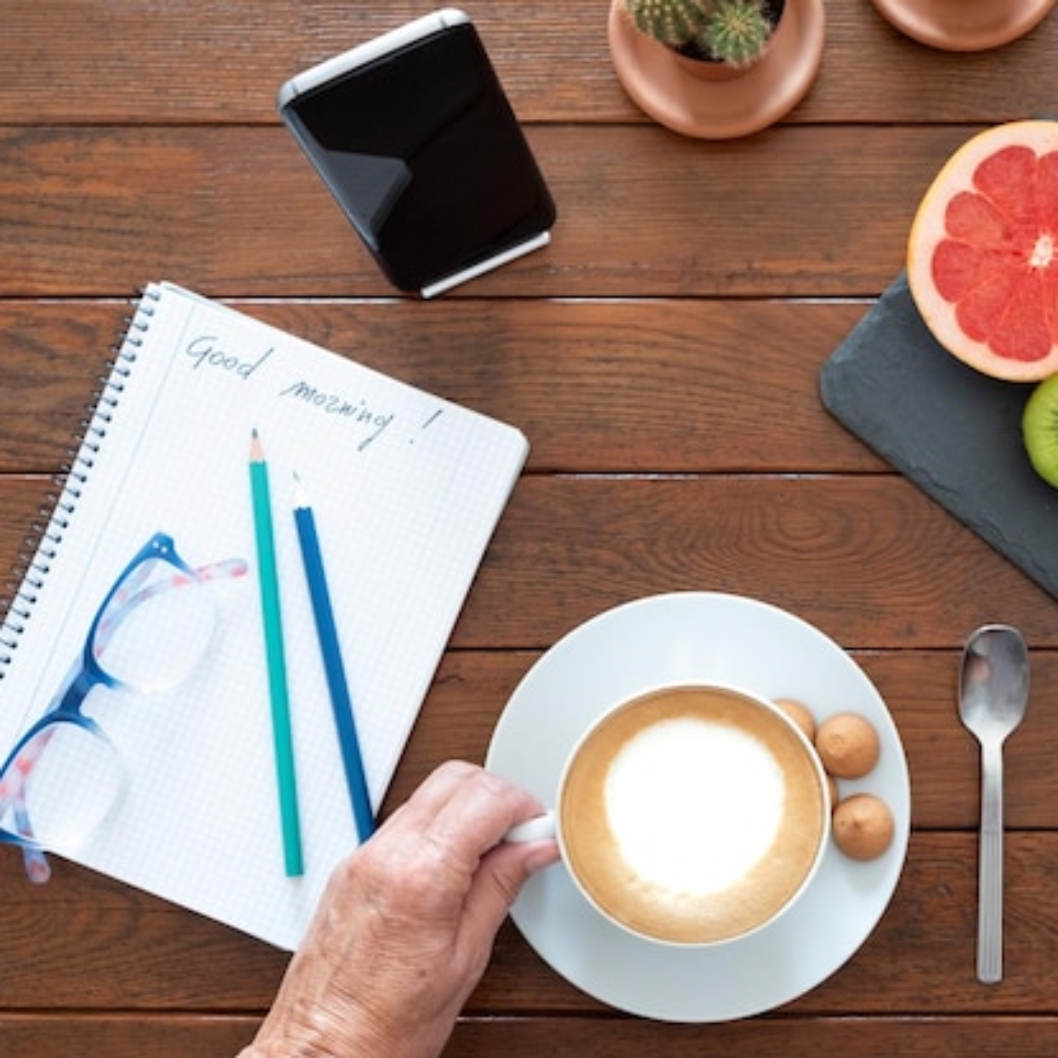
1. how far away is the grapefruit half at (1033,251) from the camera in this shot
Round it.
Around 82 cm
2. Quick one: depth of the white saucer? Round it.
Around 81 cm
3. Find the distance between the blue pencil at (332,666) and the white coffee cup at (689,814). Round it.
Around 16 cm
4. Where along the depth axis is the point at (378,559), counting from the camera? Round it.
Around 84 cm
5. how far the white saucer at (699,659) from the metal spoon at (992,730)
Round it.
Around 12 cm
